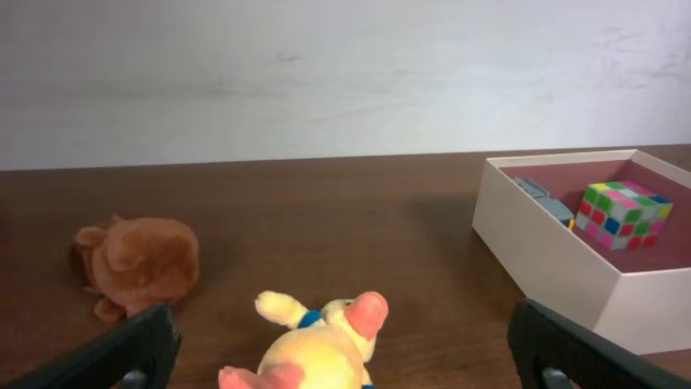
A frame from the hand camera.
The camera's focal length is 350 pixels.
Query: Which way is the plush near (315,358) from the gripper, left or right?
Result: Left.
Query: How much lateral travel brings the tool tip in line with the cube, in millimetres? Roughly is fine.
Result: 290 mm to the right.
Query: Ignoring left-right and up-down, how far ahead of the fingers along the approach axis is the cube, in millimetres? Roughly is fine.
Result: 248 mm.
Query: Distance the end effector must still advance to draw even with the plush near (315,358), in millimetres? Roughly is fine.
Result: 70 mm.
